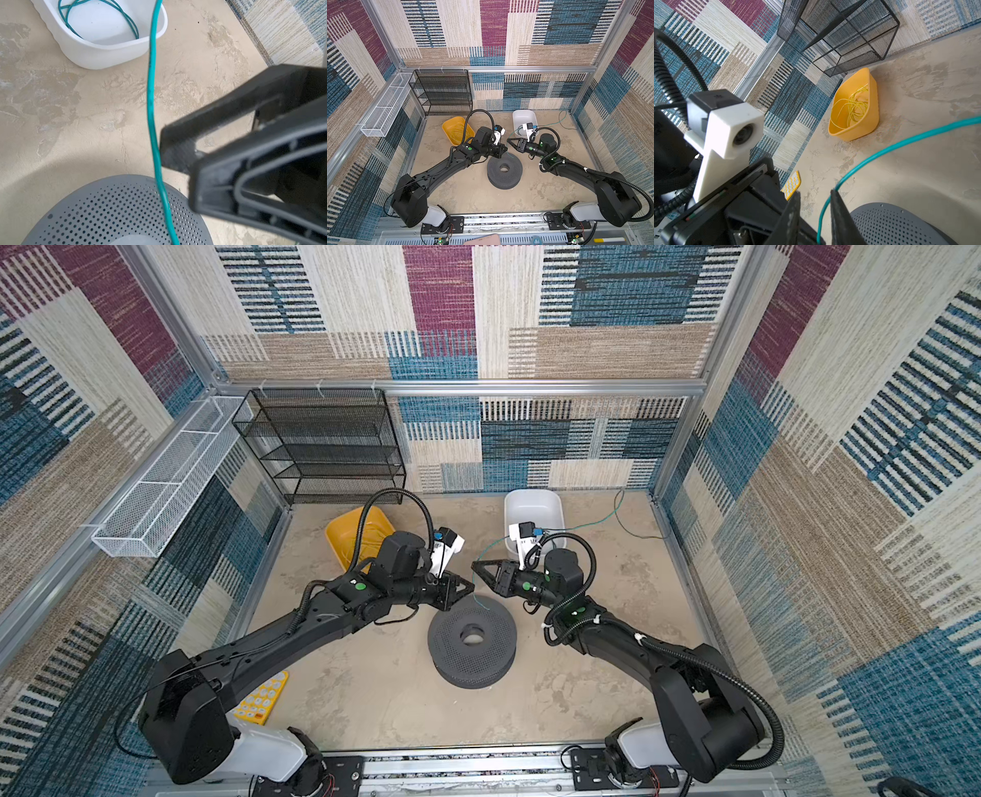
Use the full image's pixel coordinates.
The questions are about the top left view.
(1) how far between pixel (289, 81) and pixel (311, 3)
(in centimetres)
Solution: About 53.9cm.
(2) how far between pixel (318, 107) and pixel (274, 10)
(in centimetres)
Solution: About 60.2cm.
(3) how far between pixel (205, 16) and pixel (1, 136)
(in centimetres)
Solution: About 45.1cm.
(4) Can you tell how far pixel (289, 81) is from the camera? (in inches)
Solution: It's about 3.9in away.
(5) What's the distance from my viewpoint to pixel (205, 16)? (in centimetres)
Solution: Pixel (205, 16) sits about 51.0cm away.
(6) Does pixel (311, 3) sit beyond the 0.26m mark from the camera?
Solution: Yes.
